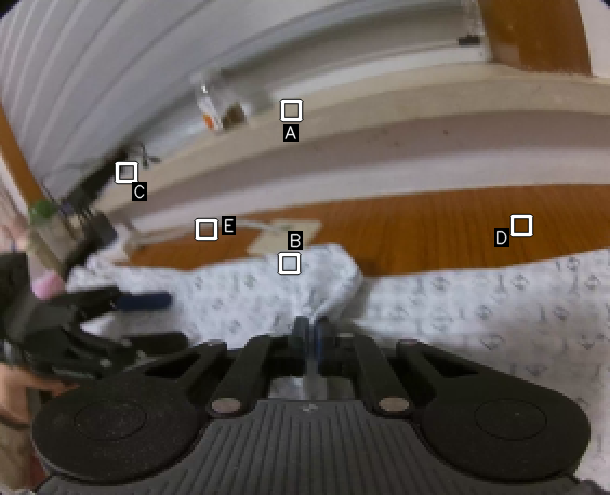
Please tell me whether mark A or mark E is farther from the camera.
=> mark E
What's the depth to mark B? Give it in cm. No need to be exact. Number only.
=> 19
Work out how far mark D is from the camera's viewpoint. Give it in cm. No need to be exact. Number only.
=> 17
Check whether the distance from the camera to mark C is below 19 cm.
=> no
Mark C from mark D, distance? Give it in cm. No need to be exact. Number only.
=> 55
